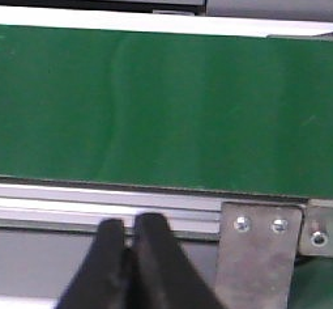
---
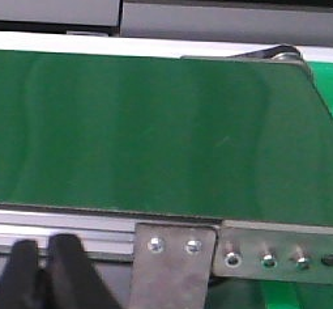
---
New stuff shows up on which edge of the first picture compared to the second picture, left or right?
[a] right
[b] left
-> [b]
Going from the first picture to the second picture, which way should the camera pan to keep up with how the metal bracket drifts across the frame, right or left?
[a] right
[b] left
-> [b]
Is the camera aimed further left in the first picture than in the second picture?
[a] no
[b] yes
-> [b]
